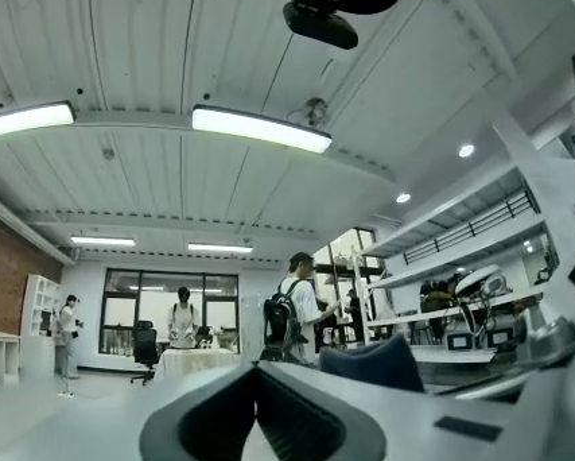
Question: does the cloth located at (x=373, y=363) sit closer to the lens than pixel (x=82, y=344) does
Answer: Yes.

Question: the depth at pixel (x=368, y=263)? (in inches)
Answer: 308.1 in.

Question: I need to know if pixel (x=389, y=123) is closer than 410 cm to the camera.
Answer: Yes.

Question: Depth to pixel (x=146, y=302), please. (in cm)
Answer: 383.1 cm.

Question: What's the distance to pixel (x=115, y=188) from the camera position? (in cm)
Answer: 224.1 cm.

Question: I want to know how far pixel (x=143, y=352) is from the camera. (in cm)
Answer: 293.5 cm.

